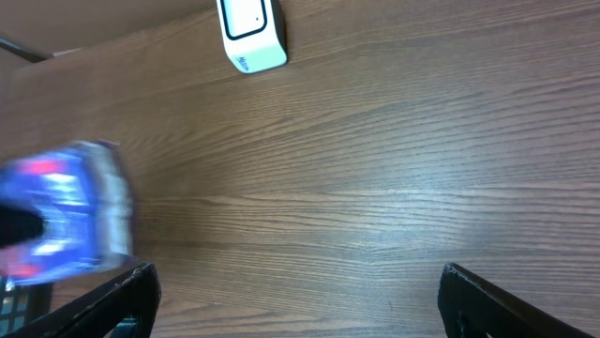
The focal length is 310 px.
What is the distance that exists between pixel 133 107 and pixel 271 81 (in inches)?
12.41

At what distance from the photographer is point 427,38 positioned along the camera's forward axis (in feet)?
1.399

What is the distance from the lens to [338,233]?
41.1 centimetres

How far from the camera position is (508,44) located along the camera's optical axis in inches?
15.17

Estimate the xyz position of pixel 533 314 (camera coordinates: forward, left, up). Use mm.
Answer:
(62, -49, -30)

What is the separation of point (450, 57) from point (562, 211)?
0.748 ft

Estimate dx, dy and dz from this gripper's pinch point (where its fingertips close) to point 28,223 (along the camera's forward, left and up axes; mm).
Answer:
(180, 245, -16)

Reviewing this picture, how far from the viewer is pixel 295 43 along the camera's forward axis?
0.508 metres

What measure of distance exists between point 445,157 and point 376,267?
0.540ft

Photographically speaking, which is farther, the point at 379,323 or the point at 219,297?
the point at 219,297

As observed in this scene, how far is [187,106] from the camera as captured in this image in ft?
1.855

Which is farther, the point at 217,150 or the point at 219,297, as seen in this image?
the point at 217,150

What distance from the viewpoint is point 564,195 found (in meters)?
0.331

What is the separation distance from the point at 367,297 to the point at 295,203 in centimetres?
15.6

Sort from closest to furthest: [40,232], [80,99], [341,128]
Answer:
[40,232] → [341,128] → [80,99]

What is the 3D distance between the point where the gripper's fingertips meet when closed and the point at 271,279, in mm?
361

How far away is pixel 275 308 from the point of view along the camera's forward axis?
0.421 metres

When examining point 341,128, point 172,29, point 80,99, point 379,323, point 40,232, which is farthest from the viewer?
point 80,99

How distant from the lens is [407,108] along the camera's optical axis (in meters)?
0.415

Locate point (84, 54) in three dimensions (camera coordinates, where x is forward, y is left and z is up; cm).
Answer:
(73.0, 51.6, 27.4)

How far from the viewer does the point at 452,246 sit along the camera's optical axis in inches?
14.14

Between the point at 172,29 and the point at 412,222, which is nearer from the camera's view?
the point at 412,222

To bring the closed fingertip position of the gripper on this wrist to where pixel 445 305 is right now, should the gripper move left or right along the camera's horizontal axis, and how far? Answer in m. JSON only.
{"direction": "right", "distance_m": 0.045}

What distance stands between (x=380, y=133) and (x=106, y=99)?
0.593 meters

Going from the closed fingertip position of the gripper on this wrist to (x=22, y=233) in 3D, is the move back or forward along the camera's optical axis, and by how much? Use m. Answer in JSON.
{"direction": "forward", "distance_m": 0.179}

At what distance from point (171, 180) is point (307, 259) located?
28.8 cm

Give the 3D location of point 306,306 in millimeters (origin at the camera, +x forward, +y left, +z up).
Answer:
(406, -12, -185)
